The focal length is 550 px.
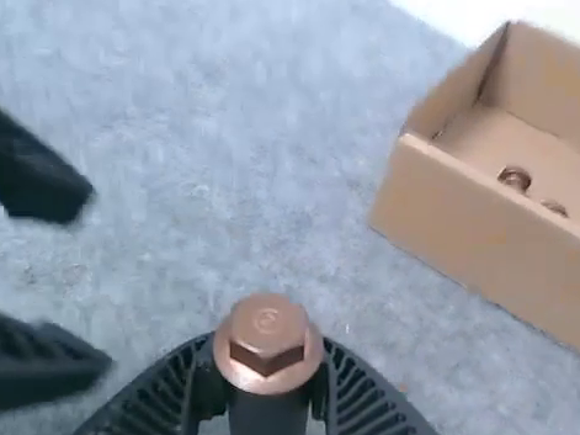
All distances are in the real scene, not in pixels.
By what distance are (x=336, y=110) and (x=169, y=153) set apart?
0.126m

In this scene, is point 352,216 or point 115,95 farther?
point 115,95

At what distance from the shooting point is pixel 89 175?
31.2 cm

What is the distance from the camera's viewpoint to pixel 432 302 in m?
0.295

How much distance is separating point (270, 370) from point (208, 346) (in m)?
0.019

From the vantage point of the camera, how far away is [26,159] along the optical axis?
114mm

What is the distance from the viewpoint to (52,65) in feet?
1.212

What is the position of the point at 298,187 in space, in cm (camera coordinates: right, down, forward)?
(0.5, -1.8, 33.5)

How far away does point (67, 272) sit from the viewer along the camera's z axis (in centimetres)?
26.8

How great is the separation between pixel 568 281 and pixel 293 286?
0.135 meters

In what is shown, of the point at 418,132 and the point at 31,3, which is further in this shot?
the point at 31,3

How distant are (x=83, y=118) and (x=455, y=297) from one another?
242mm

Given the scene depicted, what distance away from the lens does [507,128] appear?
16.24 inches

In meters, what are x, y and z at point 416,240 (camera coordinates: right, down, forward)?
(0.071, 0.013, 0.308)

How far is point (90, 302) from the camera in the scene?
260 millimetres

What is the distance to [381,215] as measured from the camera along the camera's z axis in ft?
1.025

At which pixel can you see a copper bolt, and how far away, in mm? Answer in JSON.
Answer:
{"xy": [269, 344], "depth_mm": 95}
